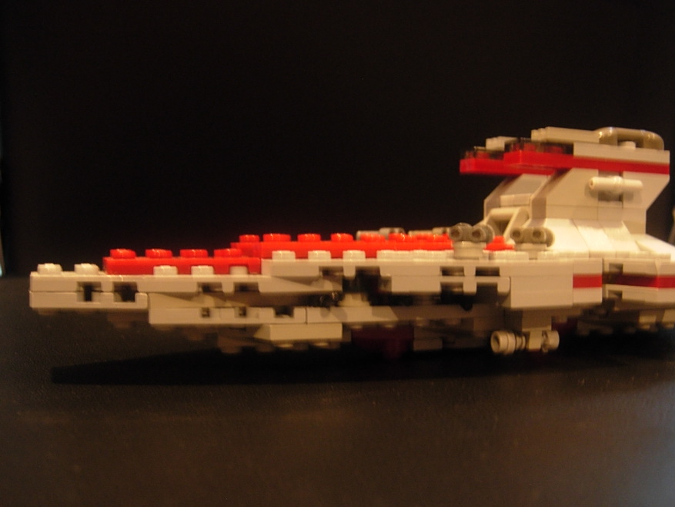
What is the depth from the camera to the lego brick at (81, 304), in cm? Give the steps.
Edges: (30, 301), (147, 301)
Actual size parallel to the image plane ≈ 2.5 cm
Apparent size = 147 - 30 = 117 px
Focal length ≈ 820 px
Distance = focal length · actual size / apparent size = 820 · 2.5 / 117 = 17.5 cm
